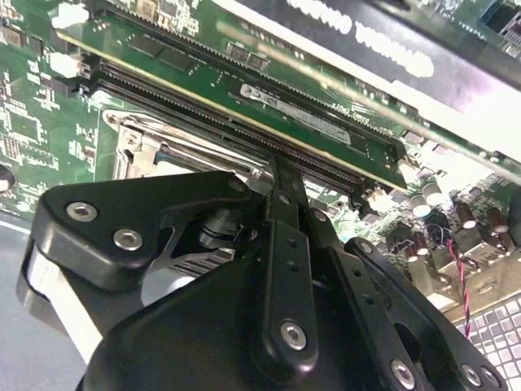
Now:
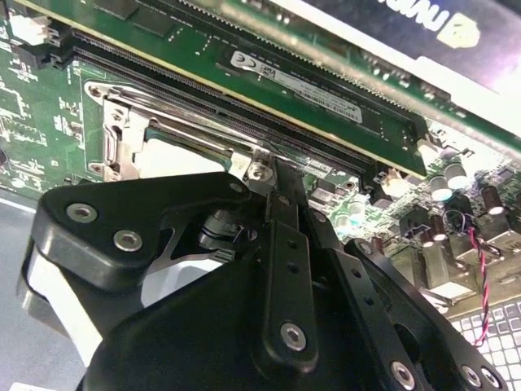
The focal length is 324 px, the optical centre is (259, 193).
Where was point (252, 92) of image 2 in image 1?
[257, 116]
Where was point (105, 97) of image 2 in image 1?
[121, 123]
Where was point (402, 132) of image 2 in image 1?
[384, 153]
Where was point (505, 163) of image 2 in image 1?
[473, 182]
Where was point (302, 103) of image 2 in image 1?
[299, 127]
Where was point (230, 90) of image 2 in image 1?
[239, 113]
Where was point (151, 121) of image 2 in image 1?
[162, 146]
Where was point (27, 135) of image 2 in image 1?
[40, 159]
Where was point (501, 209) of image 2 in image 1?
[474, 223]
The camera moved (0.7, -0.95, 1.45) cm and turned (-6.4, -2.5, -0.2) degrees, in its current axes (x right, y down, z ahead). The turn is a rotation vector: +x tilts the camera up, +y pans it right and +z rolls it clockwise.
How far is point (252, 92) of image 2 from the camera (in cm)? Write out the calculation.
Match in image 1: (257, 116)
Lens distortion: small
With the camera's turn undone = (257, 116) rotated by (6.4, 2.5, 0.2) degrees = (272, 76)
Disparity in x = 272 - 252 = 20 px
Pixels from centre = 272 - 259 = 13 px
Depth = (focal length * move right - pixels from centre * move ahead) / disparity = (324 * 0.7 - 13 * 1.45) / 20 = (226.8 - 18.85) / 20 = 207.95 / 20 = 10.4 cm
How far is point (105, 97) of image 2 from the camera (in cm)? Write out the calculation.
Match in image 1: (121, 123)
Lens distortion: small
With the camera's turn undone = (121, 123) rotated by (6.4, 2.5, 0.2) degrees = (134, 85)
Disparity in x = 134 - 105 = 29 px
Pixels from centre = 134 - 259 = -125 px
Depth = (focal length * move right - pixels from centre * move ahead) / disparity = (324 * 0.7 - (-125) * 1.45) / 29 = (226.8 - (-181.25)) / 29 = 408.05 / 29 = 14.1 cm
